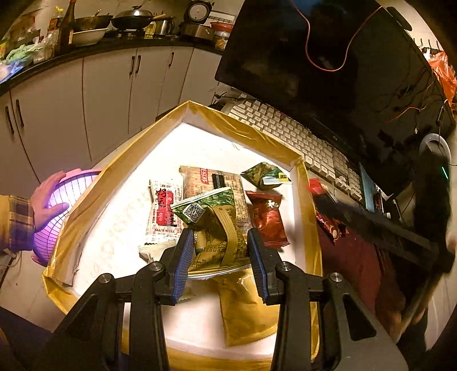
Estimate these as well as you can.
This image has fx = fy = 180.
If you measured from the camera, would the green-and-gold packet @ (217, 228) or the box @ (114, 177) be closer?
I'd say the green-and-gold packet.
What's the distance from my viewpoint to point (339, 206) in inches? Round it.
The camera is 6 inches from point (339, 206).
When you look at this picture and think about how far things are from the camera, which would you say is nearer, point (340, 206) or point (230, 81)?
That's point (340, 206).
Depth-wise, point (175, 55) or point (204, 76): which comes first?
Closer: point (175, 55)
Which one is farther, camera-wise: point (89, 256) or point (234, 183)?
It's point (234, 183).
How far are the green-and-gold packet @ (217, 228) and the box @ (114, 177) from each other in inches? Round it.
Somewhere around 4 inches.
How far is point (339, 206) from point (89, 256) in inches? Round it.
Best guess: 9 inches.
